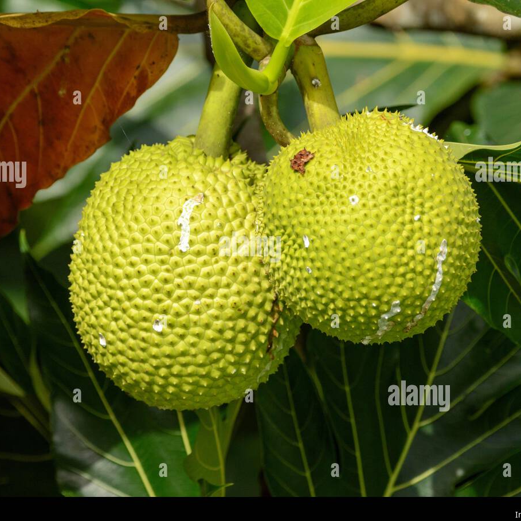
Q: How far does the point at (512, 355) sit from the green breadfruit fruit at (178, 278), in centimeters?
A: about 33.6 centimeters
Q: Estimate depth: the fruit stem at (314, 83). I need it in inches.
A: about 27.7 inches
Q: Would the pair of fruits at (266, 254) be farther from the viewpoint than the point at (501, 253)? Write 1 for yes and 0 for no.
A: 0
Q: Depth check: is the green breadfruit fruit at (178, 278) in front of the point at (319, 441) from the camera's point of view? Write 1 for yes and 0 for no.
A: 1
